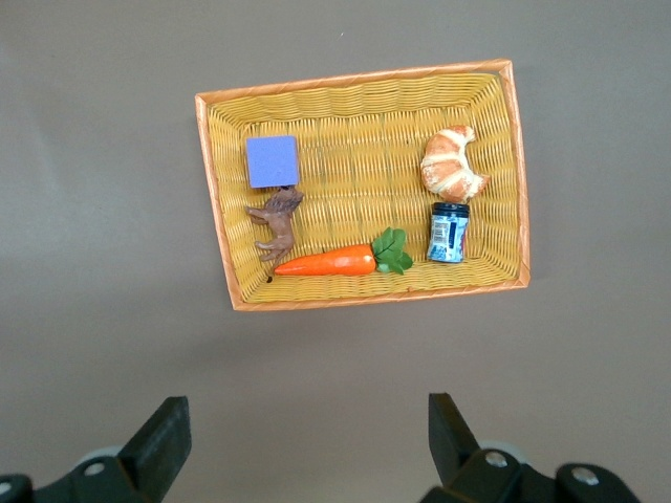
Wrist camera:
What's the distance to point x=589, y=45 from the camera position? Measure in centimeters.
Somewhere near 53.2 centimeters.

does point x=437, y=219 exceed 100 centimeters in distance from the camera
No

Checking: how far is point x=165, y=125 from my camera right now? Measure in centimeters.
56.8 centimeters from the camera.

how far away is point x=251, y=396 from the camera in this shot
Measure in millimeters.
I'd estimate 611 millimeters.

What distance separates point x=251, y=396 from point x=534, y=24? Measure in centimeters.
I get 65.5 centimeters.

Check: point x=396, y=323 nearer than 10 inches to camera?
No

